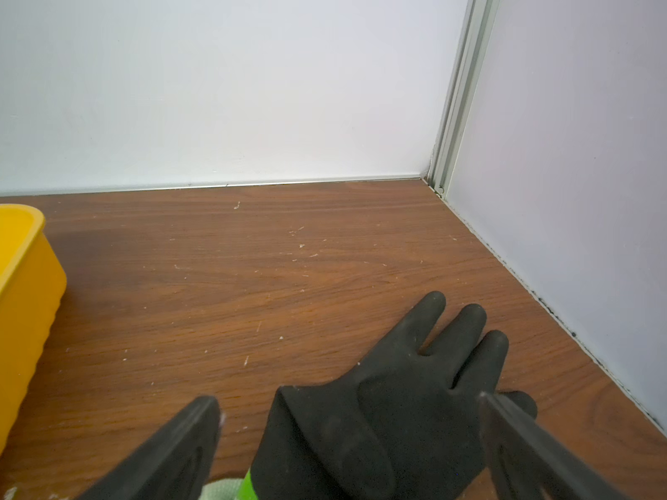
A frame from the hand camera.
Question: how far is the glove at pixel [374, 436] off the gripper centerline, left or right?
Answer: Estimate: 1.4 cm to the right.

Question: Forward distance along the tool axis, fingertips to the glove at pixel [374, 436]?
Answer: Looks like 3.6 cm.

